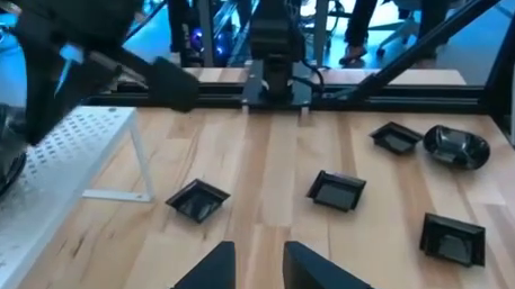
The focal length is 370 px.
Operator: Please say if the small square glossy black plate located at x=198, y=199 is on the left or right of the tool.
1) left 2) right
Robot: 1
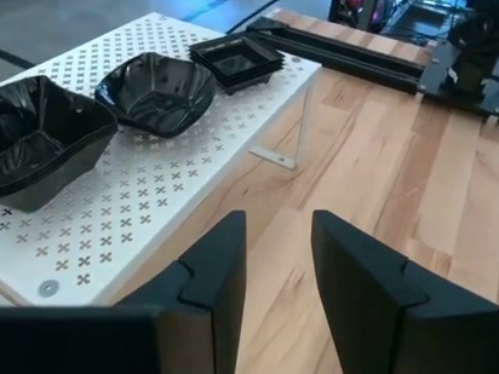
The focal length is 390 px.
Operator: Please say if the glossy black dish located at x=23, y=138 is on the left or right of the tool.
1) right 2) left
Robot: 2
